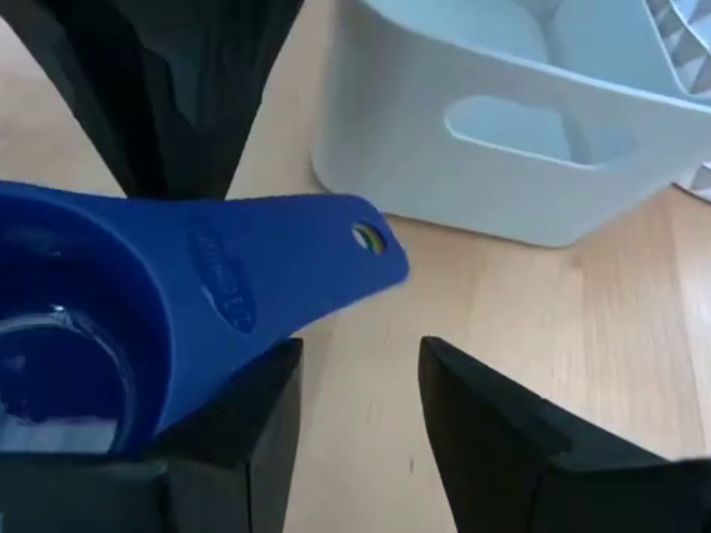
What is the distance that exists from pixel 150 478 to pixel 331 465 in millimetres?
117

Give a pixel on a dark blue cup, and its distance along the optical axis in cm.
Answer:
(58, 319), 10.8 cm

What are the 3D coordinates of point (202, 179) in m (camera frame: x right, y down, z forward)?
(-0.036, -0.020, 0.111)

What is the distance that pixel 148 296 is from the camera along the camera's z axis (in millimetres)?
91

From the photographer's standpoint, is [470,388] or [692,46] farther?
[692,46]

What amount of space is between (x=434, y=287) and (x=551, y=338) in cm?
4.8

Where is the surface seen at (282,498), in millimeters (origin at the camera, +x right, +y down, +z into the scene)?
(-13, 39, 80)

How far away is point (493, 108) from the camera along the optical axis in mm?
246

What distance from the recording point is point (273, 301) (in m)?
0.101

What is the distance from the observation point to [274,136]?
20.2 cm

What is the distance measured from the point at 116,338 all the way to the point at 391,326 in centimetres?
9.3

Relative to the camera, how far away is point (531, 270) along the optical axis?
20.3 centimetres

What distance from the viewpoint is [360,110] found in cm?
14.8

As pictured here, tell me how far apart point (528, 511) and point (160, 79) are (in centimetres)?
9.7

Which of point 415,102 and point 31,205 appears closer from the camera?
point 31,205

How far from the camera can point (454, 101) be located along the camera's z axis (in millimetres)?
139

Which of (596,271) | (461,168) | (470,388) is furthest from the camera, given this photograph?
(596,271)

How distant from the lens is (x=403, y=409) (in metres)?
0.157
